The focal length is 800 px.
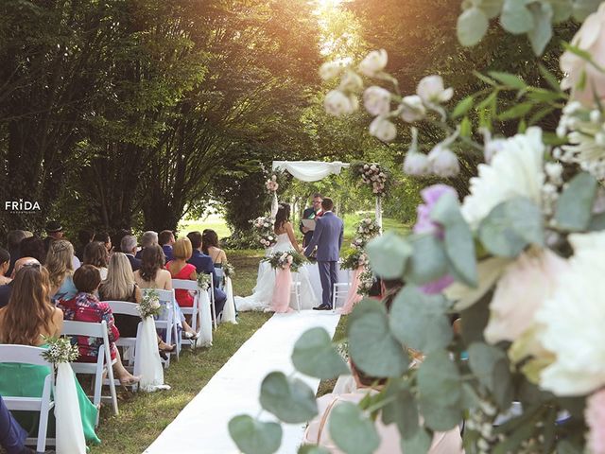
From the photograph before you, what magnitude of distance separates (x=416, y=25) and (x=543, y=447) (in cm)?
846

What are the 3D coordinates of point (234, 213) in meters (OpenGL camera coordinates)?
(-2.70, 0.55, -31.97)

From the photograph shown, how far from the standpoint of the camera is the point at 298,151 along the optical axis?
87.9 ft

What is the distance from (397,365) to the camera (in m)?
0.76

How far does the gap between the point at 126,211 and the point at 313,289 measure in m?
8.14

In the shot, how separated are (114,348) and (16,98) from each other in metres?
8.74

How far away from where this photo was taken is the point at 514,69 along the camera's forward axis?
26.3ft

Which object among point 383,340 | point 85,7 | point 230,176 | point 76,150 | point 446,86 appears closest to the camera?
point 383,340

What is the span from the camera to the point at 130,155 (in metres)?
21.5

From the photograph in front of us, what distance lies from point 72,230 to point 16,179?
759cm

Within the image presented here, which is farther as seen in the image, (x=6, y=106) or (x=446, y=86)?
(x=6, y=106)

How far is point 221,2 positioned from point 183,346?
383 inches

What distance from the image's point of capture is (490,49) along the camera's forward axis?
733cm

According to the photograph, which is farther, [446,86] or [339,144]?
[339,144]

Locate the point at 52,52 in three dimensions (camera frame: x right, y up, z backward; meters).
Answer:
(-4.63, 3.23, -14.83)

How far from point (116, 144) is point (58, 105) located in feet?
20.1

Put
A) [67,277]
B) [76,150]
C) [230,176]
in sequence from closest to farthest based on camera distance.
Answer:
[67,277], [76,150], [230,176]

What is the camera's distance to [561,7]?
2.69ft

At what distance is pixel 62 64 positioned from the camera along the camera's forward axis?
15148 mm

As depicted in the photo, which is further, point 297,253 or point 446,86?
point 297,253

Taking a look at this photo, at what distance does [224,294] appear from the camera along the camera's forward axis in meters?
12.9

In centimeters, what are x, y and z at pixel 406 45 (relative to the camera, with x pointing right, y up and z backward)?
(127, 221, -977)

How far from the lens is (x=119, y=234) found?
13.2 m
